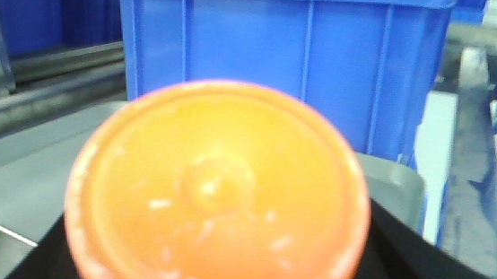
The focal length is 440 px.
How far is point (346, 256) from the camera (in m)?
0.073
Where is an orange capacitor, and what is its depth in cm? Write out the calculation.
Pixel: (215, 201)
Opposite edges: (65, 203), (369, 203)
Apparent size = 369 - 65 = 304 px
True size ≈ 5.5 cm
Distance from the camera = focal length · true size / apparent size = 440 · 5.5 / 304 = 8.0 cm
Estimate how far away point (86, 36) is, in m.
0.868
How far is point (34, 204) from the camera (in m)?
0.347
